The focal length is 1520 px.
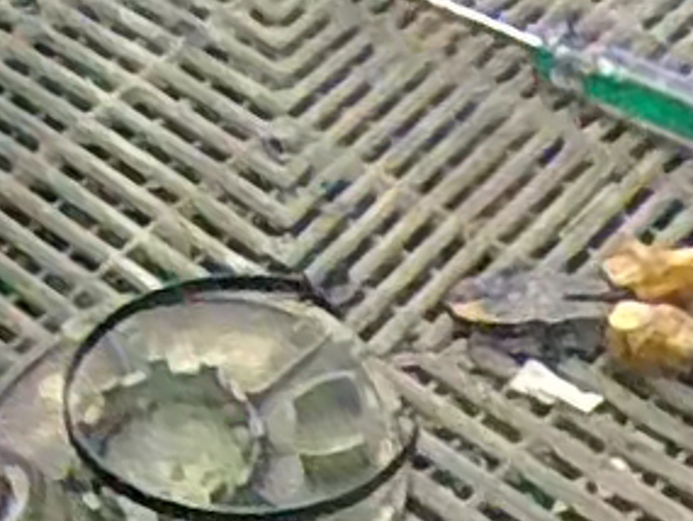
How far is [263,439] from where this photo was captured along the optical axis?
18.05 inches

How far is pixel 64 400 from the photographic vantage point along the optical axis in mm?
484

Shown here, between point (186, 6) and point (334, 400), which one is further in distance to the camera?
point (186, 6)

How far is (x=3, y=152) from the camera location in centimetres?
56.6

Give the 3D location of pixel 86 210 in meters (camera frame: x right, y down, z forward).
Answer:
(-0.092, -0.018, 0.550)

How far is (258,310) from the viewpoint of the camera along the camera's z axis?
1.653 feet

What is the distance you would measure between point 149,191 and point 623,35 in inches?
7.45

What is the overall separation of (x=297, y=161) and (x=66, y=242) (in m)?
0.086

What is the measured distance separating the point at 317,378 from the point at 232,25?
0.178 meters

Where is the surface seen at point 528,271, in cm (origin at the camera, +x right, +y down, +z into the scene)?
(6.2, 0.4, 51.2)

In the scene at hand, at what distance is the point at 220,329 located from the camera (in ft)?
1.648

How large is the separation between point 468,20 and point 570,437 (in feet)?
0.617

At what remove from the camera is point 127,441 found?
476mm

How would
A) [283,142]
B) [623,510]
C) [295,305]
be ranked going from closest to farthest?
[623,510] < [295,305] < [283,142]

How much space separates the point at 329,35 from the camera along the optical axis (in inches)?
23.24

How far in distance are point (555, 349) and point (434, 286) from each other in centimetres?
4.8

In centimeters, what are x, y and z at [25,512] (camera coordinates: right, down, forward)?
(-6.6, 5.2, 32.1)

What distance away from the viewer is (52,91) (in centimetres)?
58.2

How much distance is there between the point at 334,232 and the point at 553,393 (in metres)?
0.102

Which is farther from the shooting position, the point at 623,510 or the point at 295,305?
the point at 295,305

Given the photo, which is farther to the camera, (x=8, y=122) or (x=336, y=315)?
(x=8, y=122)

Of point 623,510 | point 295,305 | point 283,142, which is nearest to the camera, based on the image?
point 623,510

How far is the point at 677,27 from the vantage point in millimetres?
588
